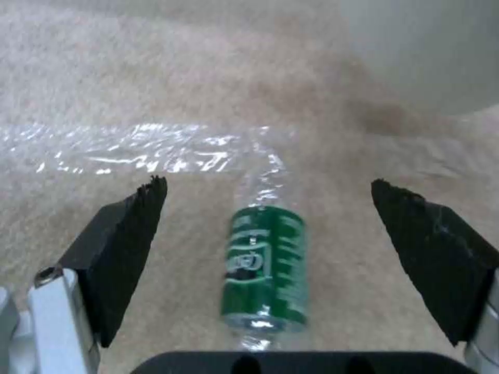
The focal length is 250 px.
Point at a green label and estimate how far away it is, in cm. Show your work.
Position in the image: (265, 259)
Edges: (225, 259), (305, 266)
Apparent size = sqrt((305 - 225)^2 + (266 - 259)^2) = 80 px
Physical size ≈ 5.4 cm
Depth = focal length * physical size / apparent size = 250 * 5.4 / 80 = 16.9 cm
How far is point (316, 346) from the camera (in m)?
0.20
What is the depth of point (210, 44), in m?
0.34
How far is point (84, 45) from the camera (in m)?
0.31
